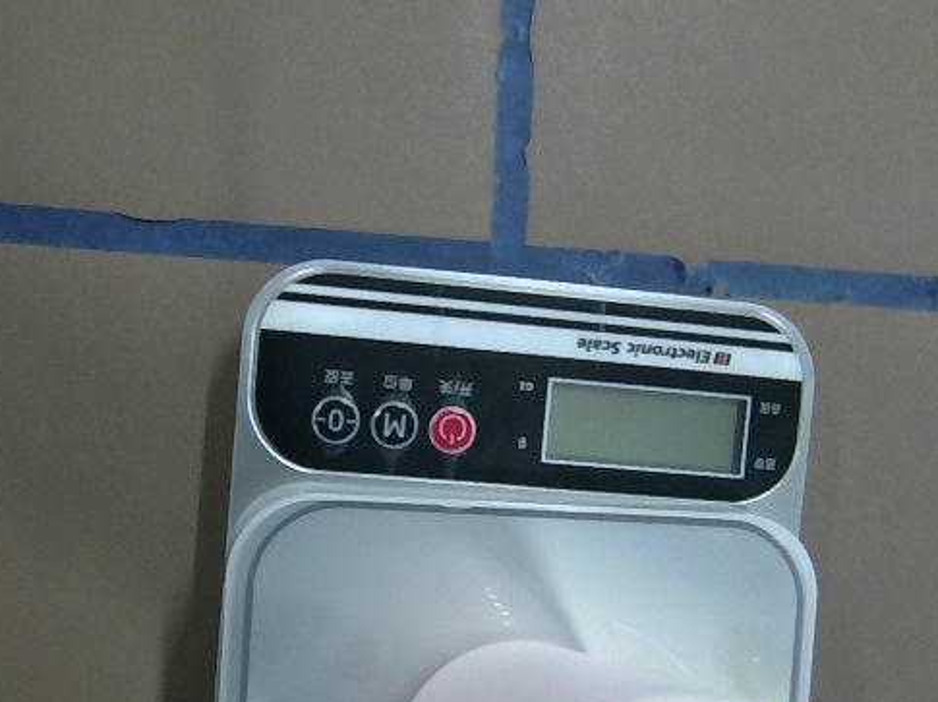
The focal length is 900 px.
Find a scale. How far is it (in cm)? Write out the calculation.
Position in the image: (480, 459)
Opposite edges: (225, 584), (813, 628)
Apparent size = √((813 - 225)² + (628 - 584)²) = 590 px
Actual size ≈ 14.4 cm
Distance from the camera = focal length × actual size / apparent size = 900 × 14.4 / 590 = 22.0 cm
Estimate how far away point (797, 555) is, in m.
0.220
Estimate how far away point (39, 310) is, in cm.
23.0
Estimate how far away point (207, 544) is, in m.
0.237
